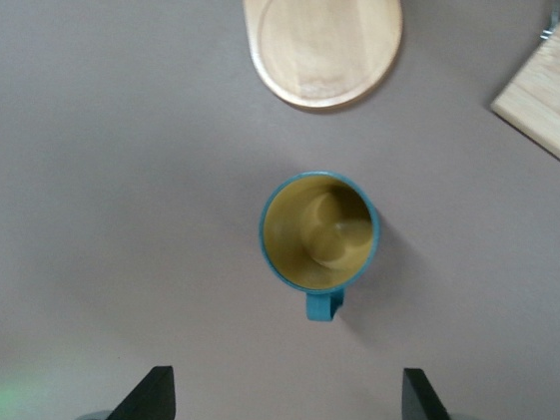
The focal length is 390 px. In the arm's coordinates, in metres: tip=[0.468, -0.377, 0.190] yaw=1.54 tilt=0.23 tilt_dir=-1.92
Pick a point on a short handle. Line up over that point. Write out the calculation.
Short handle: pixel (324, 304)
Where the gripper would land: (348, 307)
Gap right in the picture ≈ -0.005 m
Gap up in the picture ≈ 0.017 m
Picture right, in the arm's axes = (cos(yaw), sin(yaw)) = (cos(1.54), sin(1.54)) = (0.031, 1.000)
Picture up, in the arm's axes = (-sin(yaw), cos(yaw)) = (-1.000, 0.031)
Move = gap right * picture right + gap up * picture up = -0.005 * (0.031, 1.000) + 0.017 * (-1.000, 0.031) = (-0.017, -0.004) m
New position = tip + move = (0.468, -0.377) + (-0.017, -0.004) = (0.451, -0.381) m
Length of the move = sqrt((-0.017)^2 + (-0.004)^2) = 0.017 m
Lined up already (within 0.02 m)? 0.017 < 0.02, so yes
